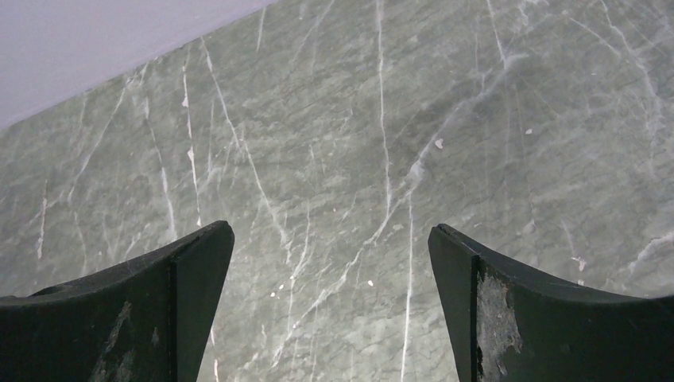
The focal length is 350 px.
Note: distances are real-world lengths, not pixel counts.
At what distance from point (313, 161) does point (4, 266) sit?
419mm

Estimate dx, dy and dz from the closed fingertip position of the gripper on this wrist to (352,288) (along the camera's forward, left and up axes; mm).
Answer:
(154, -14, -68)

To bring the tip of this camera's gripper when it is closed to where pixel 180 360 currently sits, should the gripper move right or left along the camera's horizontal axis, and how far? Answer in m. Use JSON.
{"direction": "left", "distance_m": 0.044}

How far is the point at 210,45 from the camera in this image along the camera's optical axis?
0.44 meters

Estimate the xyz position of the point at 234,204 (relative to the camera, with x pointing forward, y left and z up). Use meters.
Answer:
(0.360, 0.114, -0.016)

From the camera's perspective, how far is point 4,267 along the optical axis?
42.6 cm

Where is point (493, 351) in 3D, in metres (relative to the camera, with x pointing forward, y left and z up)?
(0.087, -0.038, -0.041)

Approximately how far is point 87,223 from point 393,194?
0.37 meters

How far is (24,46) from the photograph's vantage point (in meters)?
0.41

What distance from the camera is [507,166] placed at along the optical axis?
11.65 inches

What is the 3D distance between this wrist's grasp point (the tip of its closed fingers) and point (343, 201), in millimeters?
179

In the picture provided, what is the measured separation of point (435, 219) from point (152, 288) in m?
0.25

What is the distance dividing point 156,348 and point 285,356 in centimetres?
23.4

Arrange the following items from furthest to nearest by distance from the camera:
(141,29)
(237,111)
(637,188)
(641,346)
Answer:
(141,29), (237,111), (637,188), (641,346)

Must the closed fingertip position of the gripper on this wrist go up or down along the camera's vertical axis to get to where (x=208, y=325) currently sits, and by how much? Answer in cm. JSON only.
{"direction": "down", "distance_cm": 3.2}

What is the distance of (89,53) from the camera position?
17.41 inches

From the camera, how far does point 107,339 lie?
74 millimetres

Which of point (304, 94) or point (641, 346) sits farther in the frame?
point (304, 94)

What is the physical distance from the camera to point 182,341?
10.6 cm

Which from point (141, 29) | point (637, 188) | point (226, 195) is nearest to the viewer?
point (637, 188)

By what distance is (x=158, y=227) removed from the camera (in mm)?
380

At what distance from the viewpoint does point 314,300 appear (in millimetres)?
310

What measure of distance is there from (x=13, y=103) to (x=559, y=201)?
0.69 metres

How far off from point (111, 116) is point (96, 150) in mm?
49

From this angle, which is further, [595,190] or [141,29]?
[141,29]

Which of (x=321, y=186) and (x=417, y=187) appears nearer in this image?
(x=417, y=187)

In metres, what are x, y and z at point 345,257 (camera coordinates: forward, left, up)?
(0.313, -0.002, -0.062)
